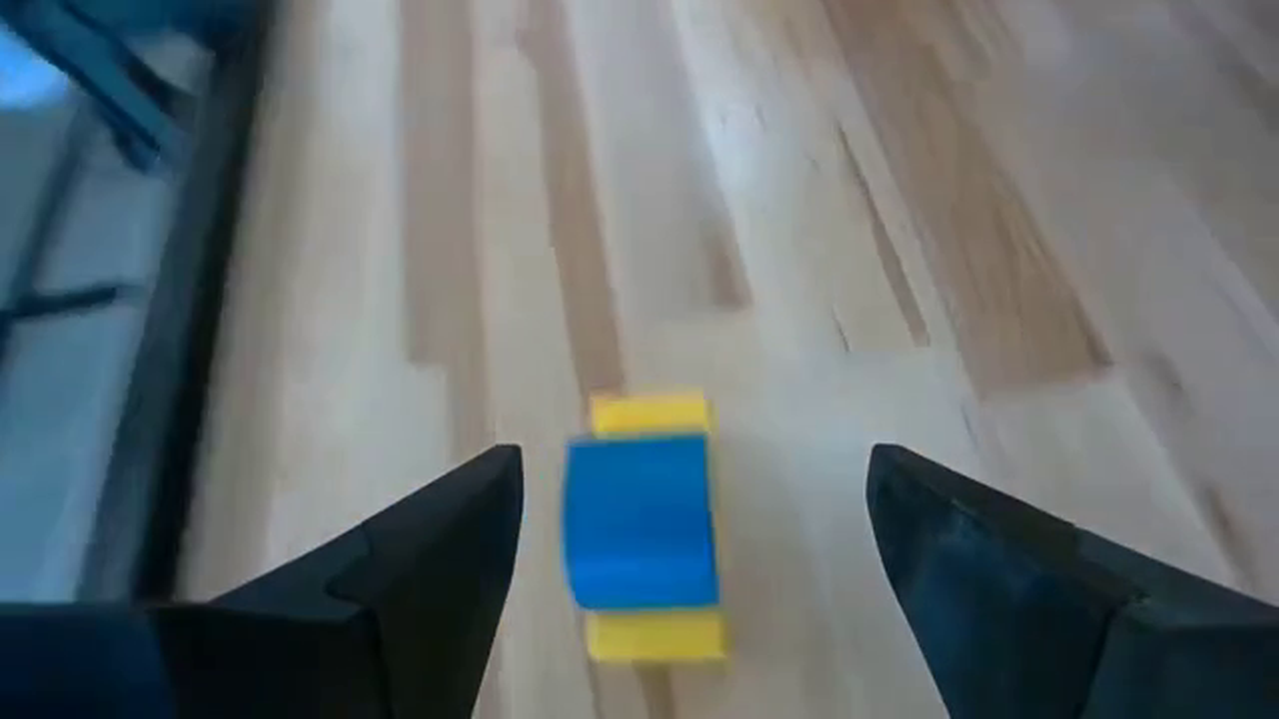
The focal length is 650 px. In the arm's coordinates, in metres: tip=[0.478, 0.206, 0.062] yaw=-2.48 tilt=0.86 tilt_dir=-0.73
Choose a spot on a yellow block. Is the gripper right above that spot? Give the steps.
Yellow block: pixel (682, 636)
Going straight down, the gripper lands at: (716, 507)
Error right in the picture ≈ -0.011 m
Error up in the picture ≈ -0.021 m
Picture right, in the arm's axes = (cos(yaw), sin(yaw)) = (cos(-2.48), sin(-2.48)) = (-0.789, -0.614)
Picture up, in the arm's axes = (-sin(yaw), cos(yaw)) = (0.614, -0.789)
Move = error right × picture right + error up × picture up = -0.011 × (-0.789, -0.614) + (-0.021) × (0.614, -0.789) = (-0.004, 0.023) m
New position = tip + move = (0.478, 0.206) + (-0.004, 0.023) = (0.474, 0.229) m
Distance to move = √((-0.004)² + 0.023²) = 0.023 m
Lined up (within 0.02 m)? 0.023 ≥ 0.02, so no
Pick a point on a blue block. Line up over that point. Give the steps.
Blue block: pixel (636, 488)
Going straight down, the gripper lands at: (716, 507)
Error right in the picture ≈ -0.016 m
Error up in the picture ≈ 0.004 m
Picture right, in the arm's axes = (cos(yaw), sin(yaw)) = (cos(-2.48), sin(-2.48)) = (-0.789, -0.614)
Picture up, in the arm's axes = (-sin(yaw), cos(yaw)) = (0.614, -0.789)
Move = error right × picture right + error up × picture up = -0.016 × (-0.789, -0.614) + 0.004 × (0.614, -0.789) = (0.015, 0.007) m
New position = tip + move = (0.478, 0.206) + (0.015, 0.007) = (0.493, 0.213) m
Distance to move = √(0.015² + 0.007²) = 0.017 m
Lined up to begin with (within 0.02 m)? 0.017 < 0.02, so yes
